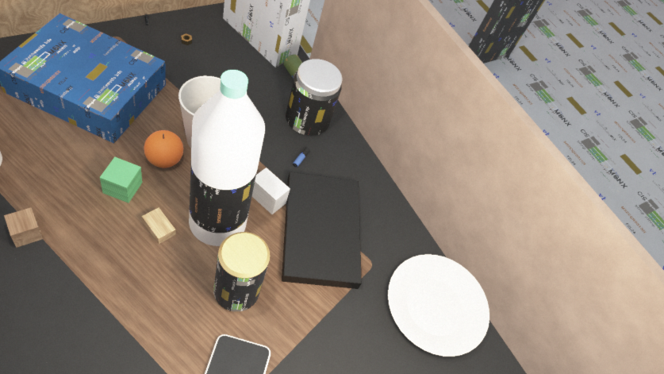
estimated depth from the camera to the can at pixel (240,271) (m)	0.690
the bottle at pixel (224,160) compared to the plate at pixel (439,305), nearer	bottle
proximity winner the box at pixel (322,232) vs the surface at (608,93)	box at pixel (322,232)
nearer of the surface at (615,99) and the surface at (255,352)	surface at (255,352)
